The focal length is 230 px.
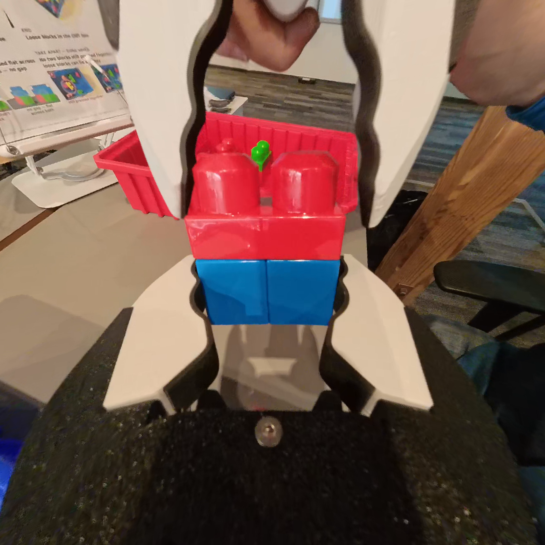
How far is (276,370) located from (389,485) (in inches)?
9.76

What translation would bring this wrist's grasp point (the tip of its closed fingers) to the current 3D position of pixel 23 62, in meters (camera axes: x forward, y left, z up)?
(0.183, 0.354, 0.290)

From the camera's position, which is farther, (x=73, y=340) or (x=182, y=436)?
(x=73, y=340)

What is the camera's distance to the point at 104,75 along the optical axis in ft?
1.292

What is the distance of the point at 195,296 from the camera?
94mm

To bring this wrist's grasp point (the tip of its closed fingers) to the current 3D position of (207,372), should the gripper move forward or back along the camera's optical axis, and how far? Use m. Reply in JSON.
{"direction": "back", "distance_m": 0.072}

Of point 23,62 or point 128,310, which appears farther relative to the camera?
point 23,62

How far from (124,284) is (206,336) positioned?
1.079 feet

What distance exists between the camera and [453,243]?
35.35 inches

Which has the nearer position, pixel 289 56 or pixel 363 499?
pixel 363 499

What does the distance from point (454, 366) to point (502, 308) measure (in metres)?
0.565

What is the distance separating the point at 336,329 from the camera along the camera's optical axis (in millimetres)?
78

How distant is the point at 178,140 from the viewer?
0.082 meters

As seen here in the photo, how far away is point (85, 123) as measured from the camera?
1.289ft

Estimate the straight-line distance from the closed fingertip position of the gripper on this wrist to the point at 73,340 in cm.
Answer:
29.7

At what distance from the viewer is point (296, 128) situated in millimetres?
495

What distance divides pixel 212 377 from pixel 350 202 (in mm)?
317

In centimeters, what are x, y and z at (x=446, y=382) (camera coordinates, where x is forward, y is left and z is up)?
(6.2, -4.7, -3.0)

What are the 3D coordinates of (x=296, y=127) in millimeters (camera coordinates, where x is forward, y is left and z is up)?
(496, -52, 315)

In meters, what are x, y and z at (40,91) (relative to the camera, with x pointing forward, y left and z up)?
(0.345, 0.350, 0.273)

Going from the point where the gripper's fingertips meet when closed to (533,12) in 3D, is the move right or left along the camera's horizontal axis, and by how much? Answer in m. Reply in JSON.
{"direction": "right", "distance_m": 0.198}

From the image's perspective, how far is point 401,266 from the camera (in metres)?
1.059

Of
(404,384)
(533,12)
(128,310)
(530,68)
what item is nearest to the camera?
(404,384)

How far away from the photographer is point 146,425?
0.054m

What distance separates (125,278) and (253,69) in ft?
18.430

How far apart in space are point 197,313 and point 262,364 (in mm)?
218

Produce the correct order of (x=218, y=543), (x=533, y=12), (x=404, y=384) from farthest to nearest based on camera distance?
(x=533, y=12) > (x=404, y=384) > (x=218, y=543)
